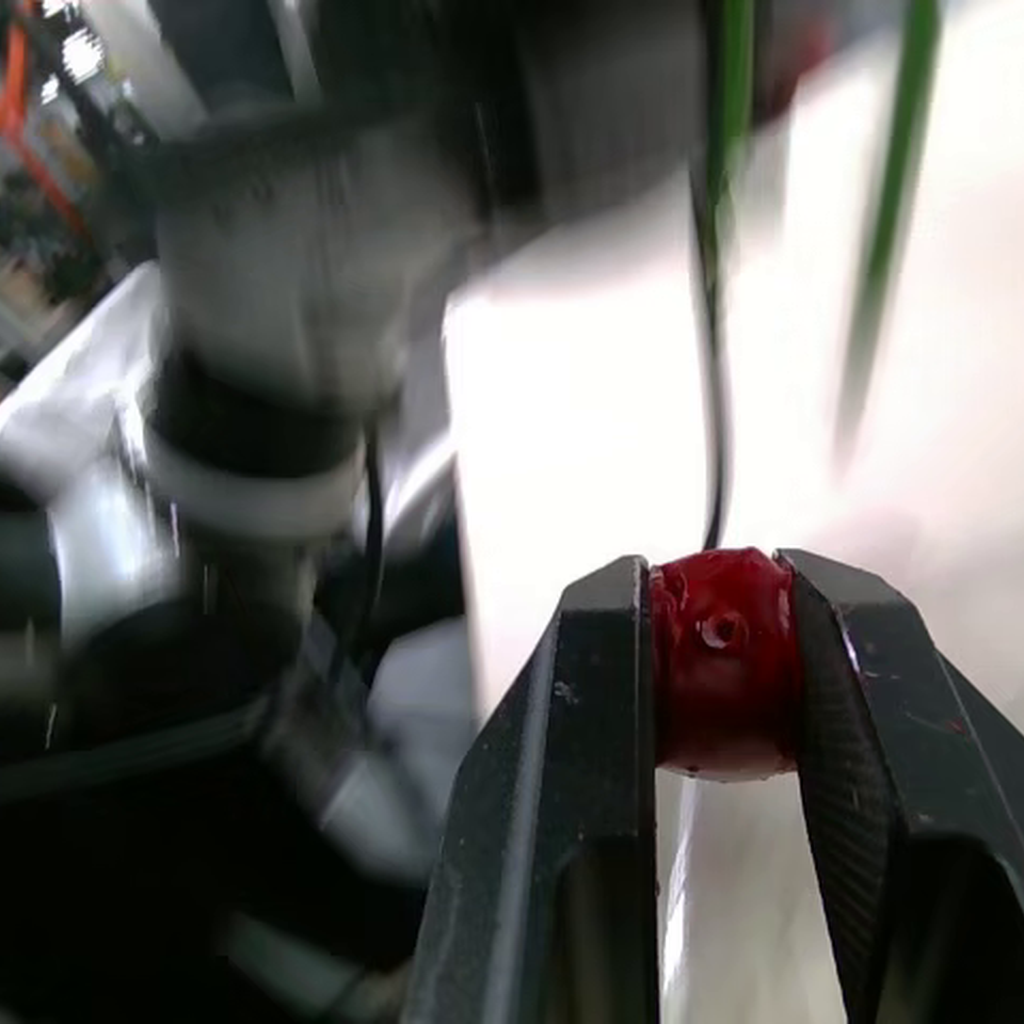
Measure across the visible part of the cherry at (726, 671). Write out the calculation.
Actual size ~ 2.4 cm
Edge pixels: (721, 550), (732, 776)
Apparent size = sqrt((732 - 721)**2 + (776 - 550)**2) = 226 px
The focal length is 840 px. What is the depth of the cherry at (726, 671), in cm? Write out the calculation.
Distance from the camera = focal length * actual size / apparent size = 840 * 2.4 / 226 = 8.9 cm
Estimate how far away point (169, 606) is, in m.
0.247
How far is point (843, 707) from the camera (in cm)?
7.0
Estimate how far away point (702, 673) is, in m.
0.083
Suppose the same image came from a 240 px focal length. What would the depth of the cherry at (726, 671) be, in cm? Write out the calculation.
Distance from the camera = focal length * actual size / apparent size = 240 * 2.4 / 226 = 2.5 cm
